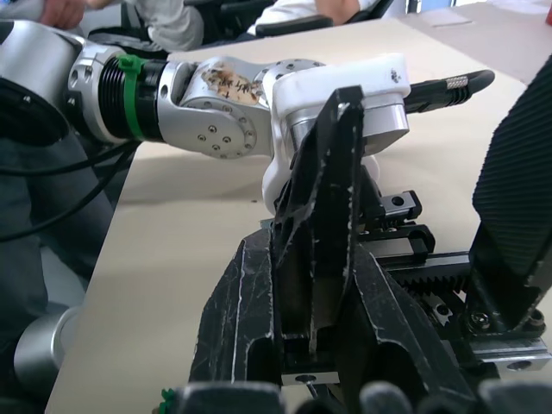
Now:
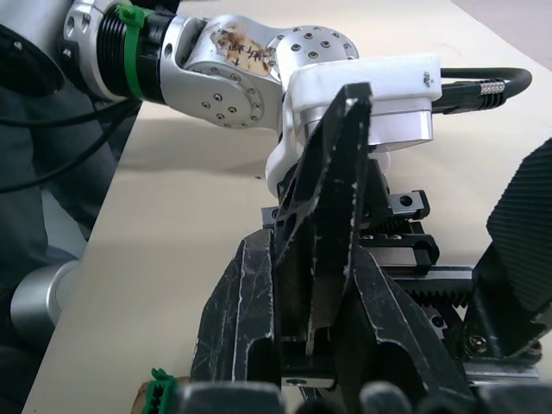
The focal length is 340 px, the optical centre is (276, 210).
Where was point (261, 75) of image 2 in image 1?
[251, 104]
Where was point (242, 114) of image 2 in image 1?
[237, 143]
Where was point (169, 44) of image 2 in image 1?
[164, 85]
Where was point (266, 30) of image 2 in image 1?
[252, 66]
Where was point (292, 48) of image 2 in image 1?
[276, 78]
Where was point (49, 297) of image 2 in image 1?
[53, 344]
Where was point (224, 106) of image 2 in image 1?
[219, 137]
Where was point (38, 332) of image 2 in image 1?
[42, 382]
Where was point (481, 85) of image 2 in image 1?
[447, 81]
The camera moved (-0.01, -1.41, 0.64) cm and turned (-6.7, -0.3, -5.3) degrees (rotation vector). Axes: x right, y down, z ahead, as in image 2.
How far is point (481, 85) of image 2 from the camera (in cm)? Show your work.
In image 1: (447, 81)
Lens distortion: small
Without the rotation = (447, 81) rotated by (6.7, 0.3, 5.3) degrees = (472, 51)
Parallax in y = 51 − 85 = -34 px
Pixels from centre = 51 − 210 = -159 px
Depth = (focal length × move down − pixels from centre × move ahead) / parallax = (340 × (-1.41) − (-159) × 0.64) / (-34) = (-479.4 − (-101.76)) / (-34) = -377.64 / (-34) = 11.1 cm
